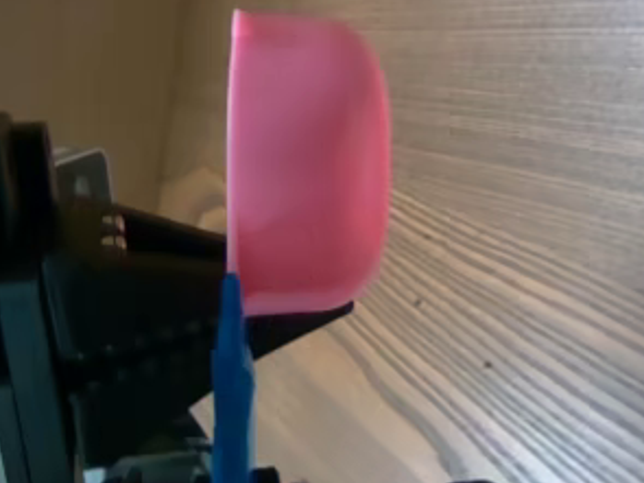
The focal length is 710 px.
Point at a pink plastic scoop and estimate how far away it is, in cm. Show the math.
Location: (306, 92)
Edge pixels: (308, 18), (308, 311)
Apparent size = 311 - 18 = 293 px
Real size: about 6.2 cm
Depth = focal length * real size / apparent size = 710 * 6.2 / 293 = 15.0 cm
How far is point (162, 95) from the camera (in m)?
0.774
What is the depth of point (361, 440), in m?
0.453
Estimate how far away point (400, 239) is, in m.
0.422
